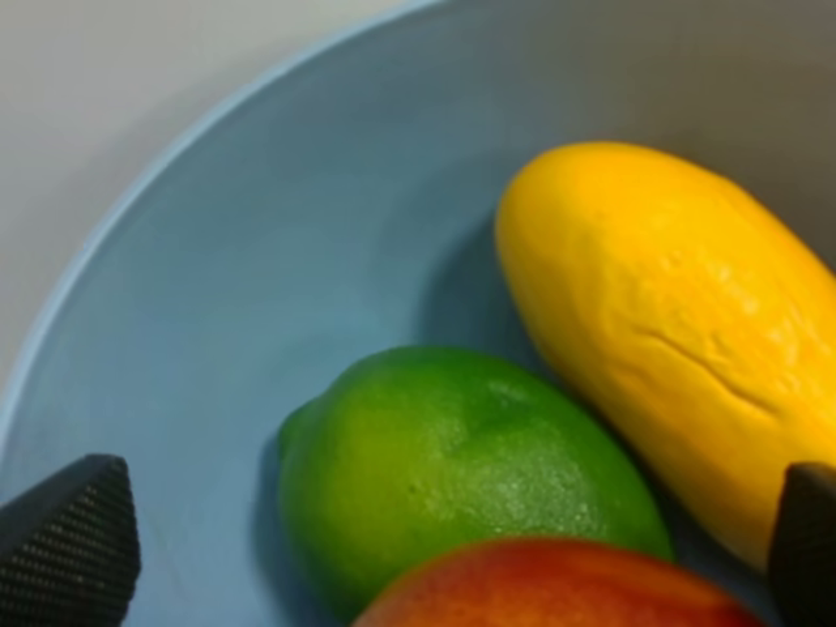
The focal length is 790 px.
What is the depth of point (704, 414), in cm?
15.3
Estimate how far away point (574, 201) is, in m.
0.165
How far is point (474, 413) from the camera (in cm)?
15.5
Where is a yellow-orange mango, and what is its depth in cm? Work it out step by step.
Location: (665, 327)
Opposite edges: (601, 409), (789, 230)
Apparent size = sqrt((789 - 601)**2 + (409 - 230)**2) = 260 px
Actual size ~ 5.4 cm
Distance = focal length * actual size / apparent size = 790 * 5.4 / 260 = 16.4 cm
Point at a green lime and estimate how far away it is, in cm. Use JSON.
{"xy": [459, 456], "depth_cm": 15.0}
